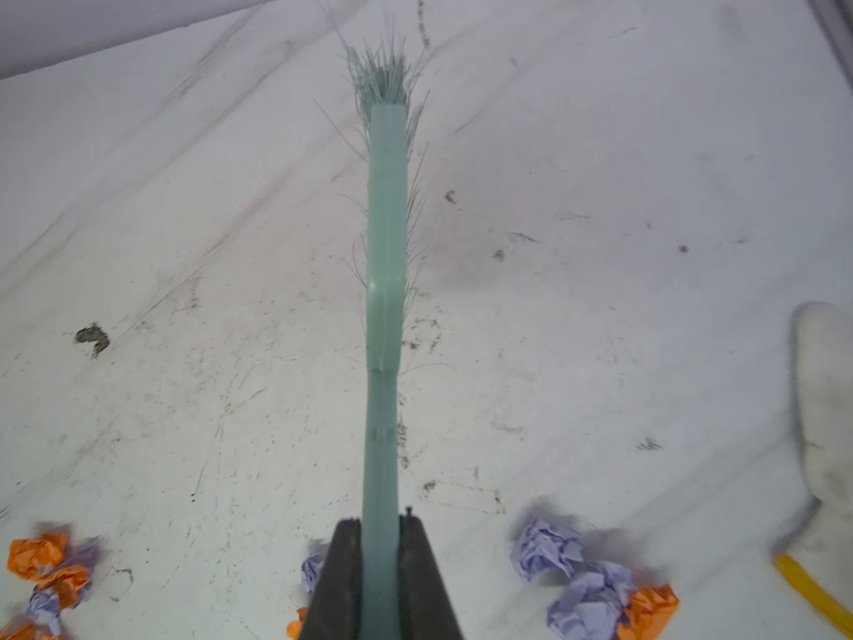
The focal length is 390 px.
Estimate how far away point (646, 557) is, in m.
0.23
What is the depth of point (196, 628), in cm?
25.8
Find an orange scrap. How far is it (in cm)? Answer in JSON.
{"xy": [652, 608], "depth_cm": 20.9}
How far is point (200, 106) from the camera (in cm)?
35.4
